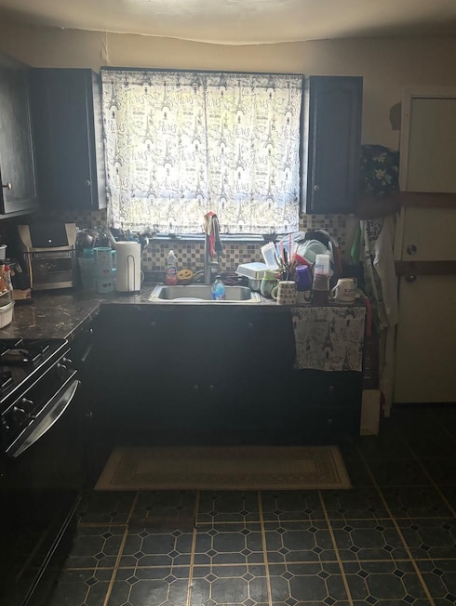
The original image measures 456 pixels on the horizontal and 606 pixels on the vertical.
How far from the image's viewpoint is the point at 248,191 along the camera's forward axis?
11.2ft

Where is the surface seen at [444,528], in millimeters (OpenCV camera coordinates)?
(986, 1028, 2433)

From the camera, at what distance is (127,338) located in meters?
3.05

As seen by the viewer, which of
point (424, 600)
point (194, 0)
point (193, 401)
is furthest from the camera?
point (193, 401)

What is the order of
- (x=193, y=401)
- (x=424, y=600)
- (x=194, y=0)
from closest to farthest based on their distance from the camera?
1. (x=424, y=600)
2. (x=194, y=0)
3. (x=193, y=401)

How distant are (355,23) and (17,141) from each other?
6.17 feet

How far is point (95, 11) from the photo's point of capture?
2797mm

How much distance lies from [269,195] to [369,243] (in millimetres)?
709

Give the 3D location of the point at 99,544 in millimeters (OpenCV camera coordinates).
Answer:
(-556, 1046, 2384)

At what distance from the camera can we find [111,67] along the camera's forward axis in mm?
3291

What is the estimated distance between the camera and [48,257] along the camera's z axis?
120 inches

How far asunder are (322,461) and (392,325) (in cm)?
103

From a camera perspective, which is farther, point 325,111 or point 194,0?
point 325,111

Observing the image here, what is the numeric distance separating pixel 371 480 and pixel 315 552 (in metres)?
0.67

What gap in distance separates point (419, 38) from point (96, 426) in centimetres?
295

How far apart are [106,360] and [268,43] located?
6.97 ft

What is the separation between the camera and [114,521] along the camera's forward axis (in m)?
2.54

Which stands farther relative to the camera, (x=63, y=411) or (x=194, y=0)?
(x=194, y=0)

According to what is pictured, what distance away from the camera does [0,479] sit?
4.72 feet

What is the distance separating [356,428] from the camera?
3.13 metres

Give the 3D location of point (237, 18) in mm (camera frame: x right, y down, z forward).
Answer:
(51, -1458, 2788)

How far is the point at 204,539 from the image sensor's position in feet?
7.90

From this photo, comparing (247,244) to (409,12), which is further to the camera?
(247,244)
